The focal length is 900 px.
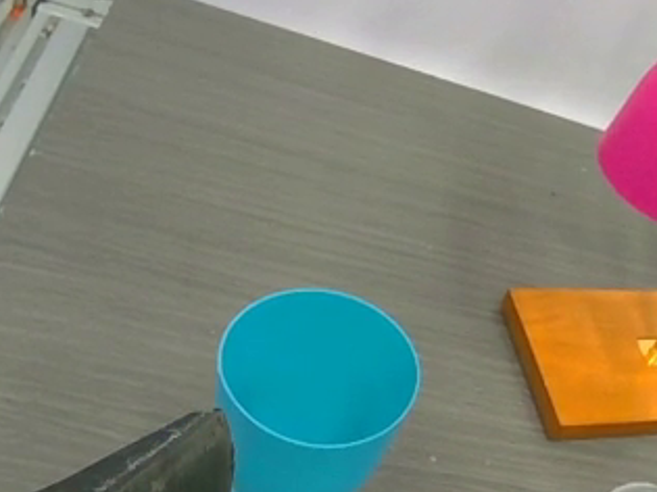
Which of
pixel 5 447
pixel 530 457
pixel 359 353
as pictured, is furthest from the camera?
pixel 530 457

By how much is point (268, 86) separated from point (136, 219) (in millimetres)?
194

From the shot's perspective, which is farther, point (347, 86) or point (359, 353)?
point (347, 86)

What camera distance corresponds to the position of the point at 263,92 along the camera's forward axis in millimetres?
768

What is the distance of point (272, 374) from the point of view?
1.379 feet

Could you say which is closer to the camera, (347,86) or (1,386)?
(1,386)

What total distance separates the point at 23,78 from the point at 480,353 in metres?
0.404

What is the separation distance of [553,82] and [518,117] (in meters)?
0.061

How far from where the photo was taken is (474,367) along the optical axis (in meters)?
0.611

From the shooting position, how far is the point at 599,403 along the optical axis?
1.930 feet

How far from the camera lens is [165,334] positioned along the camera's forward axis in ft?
1.892

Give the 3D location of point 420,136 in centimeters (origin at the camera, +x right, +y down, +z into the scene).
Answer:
(8.1, -9.3, 77.9)

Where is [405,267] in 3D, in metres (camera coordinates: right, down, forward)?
(0.058, 0.016, 0.666)

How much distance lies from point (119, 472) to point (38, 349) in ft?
1.478

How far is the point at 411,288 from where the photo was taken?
65.2 cm

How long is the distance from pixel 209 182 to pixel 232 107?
0.296 ft

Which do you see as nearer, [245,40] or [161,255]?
[161,255]

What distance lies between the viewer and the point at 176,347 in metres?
0.571

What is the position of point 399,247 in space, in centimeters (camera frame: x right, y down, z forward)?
(5.5, 0.1, 67.8)

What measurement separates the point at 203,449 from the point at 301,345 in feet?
0.908

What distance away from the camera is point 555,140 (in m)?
0.830

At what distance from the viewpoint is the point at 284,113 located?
29.68 inches

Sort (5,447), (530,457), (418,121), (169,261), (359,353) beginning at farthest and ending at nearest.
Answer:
(418,121)
(169,261)
(530,457)
(5,447)
(359,353)
